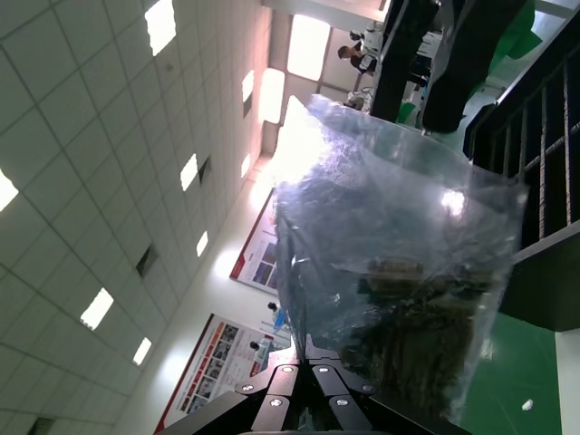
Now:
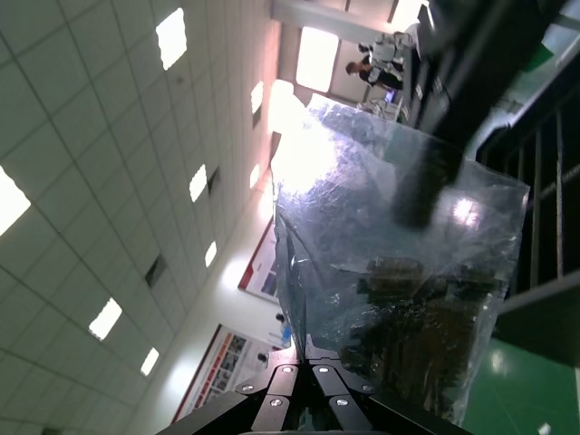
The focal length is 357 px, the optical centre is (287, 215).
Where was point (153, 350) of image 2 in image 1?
[146, 340]
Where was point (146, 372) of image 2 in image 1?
[138, 362]
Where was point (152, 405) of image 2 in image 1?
[145, 394]
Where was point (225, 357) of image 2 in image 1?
[217, 346]
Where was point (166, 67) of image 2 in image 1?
[155, 53]
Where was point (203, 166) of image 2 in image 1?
[194, 155]
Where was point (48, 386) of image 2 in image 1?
[40, 376]
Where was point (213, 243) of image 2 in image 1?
[204, 233]
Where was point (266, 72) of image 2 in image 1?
[257, 60]
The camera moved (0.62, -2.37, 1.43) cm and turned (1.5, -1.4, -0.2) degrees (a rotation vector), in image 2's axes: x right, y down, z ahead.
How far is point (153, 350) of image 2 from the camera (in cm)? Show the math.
Match in image 1: (146, 340)
Lens distortion: small
Corrected for the turn = (146, 340) rotated by (-1.5, 1.4, 0.2) degrees = (154, 349)
Disparity in x = 154 − 153 = 1 px, too small to triangulate
Depth by eye ≈ 709.3 cm
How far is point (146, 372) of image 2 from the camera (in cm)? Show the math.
Match in image 1: (138, 362)
Lens distortion: small
Corrected for the turn = (138, 362) rotated by (-1.5, 1.4, 0.2) degrees = (146, 371)
Disparity in y = 371 − 372 = -1 px, too small to triangulate
Depth by eye ≈ 711.2 cm
